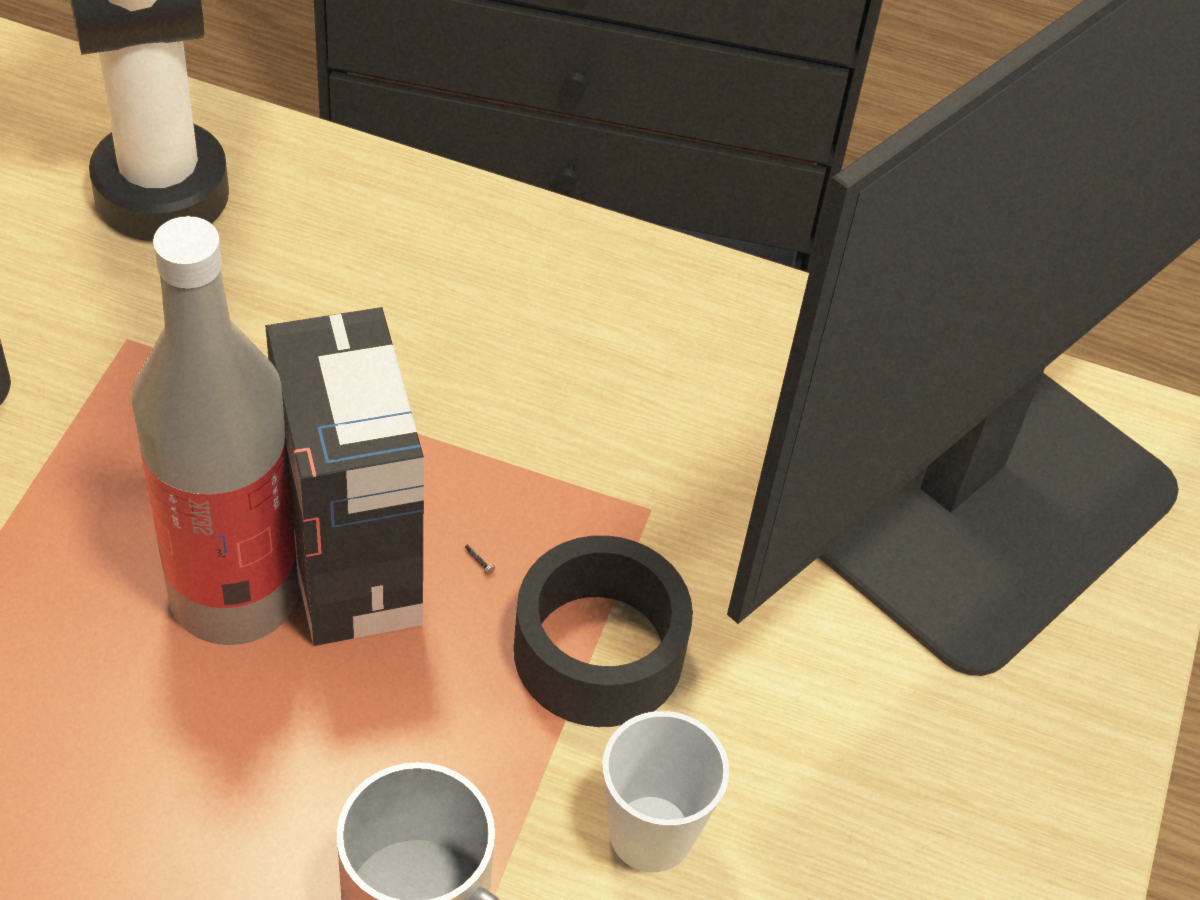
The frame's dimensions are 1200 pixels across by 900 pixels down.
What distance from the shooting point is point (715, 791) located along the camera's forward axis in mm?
1024

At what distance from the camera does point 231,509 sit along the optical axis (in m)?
1.02

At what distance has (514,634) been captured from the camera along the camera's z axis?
1145 mm

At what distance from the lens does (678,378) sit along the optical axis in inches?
50.10

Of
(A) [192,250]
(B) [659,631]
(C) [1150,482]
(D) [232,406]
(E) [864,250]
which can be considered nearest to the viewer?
(E) [864,250]

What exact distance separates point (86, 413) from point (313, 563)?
0.24 metres

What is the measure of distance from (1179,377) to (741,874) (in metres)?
1.58

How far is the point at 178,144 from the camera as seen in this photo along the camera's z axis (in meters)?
1.27

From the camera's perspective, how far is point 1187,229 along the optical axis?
3.792ft

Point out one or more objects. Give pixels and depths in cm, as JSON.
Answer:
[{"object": "monitor", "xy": [973, 334], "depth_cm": 97.9}, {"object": "box", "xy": [351, 474], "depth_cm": 100.7}]

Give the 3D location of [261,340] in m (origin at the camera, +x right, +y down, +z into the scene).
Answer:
(-0.220, -0.071, 1.265)

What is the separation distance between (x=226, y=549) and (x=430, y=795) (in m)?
0.17

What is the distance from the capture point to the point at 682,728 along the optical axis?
3.401ft

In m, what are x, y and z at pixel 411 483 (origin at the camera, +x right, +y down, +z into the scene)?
(-0.099, 0.018, 1.027)

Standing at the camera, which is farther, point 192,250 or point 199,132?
point 199,132

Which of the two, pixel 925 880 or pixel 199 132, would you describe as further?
pixel 199 132

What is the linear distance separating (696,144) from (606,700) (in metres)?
1.25

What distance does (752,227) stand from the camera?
90.92 inches
